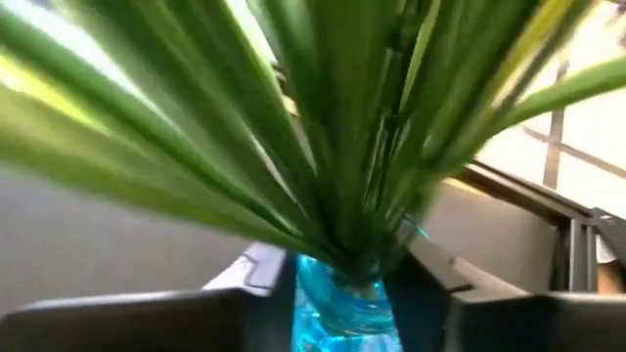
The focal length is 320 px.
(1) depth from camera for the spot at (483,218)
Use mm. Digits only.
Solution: 280
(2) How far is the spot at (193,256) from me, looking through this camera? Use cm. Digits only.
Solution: 22.9
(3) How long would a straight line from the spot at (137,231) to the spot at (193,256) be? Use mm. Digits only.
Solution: 47
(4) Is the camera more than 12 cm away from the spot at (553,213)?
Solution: yes
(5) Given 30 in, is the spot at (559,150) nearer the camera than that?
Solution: no
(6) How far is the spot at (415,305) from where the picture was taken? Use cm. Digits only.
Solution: 7.6
